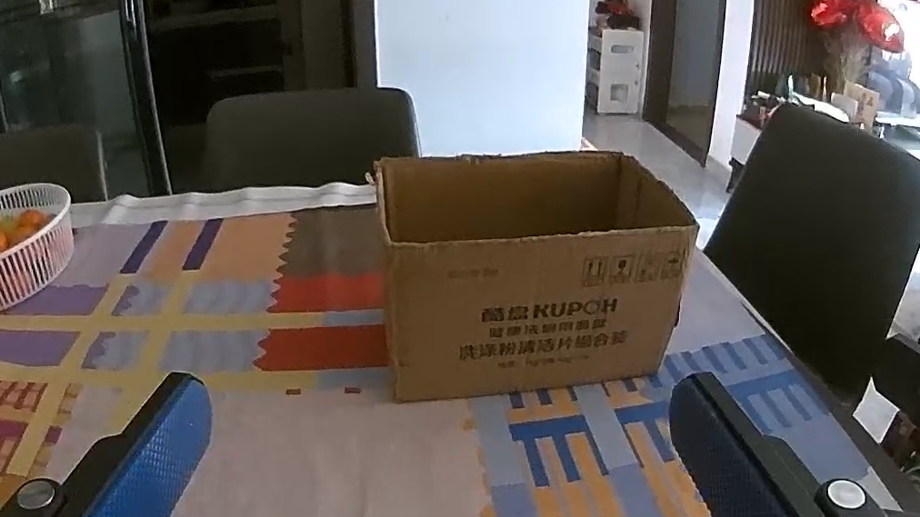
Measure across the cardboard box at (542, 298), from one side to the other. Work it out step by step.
True size ≈ 20.1 cm
Opposite edges: (533, 155), (549, 386)
Size in pixels = sqrt((549 - 533)^2 + (386 - 155)^2) = 232 px
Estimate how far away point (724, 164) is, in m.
2.618
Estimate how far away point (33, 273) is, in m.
0.539
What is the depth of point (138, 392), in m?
0.421
